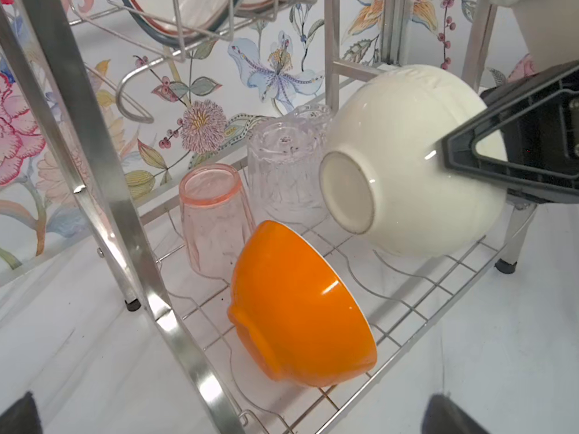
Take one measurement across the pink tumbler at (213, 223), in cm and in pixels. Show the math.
True size ~ 6.3 cm
Edges: (183, 231), (252, 213)
Size in the image = sqrt((252 - 183)**2 + (231 - 213)**2) = 71 px
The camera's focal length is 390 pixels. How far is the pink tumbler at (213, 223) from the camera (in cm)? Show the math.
Depth = focal length * true size / size in the image = 390 * 6.3 / 71 = 34.6 cm
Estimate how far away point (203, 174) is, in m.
0.355
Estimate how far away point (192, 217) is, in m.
0.333
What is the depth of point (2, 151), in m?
0.472
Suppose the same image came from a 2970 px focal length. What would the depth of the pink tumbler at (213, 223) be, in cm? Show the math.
Depth = focal length * true size / size in the image = 2970 * 6.3 / 71 = 263.5 cm
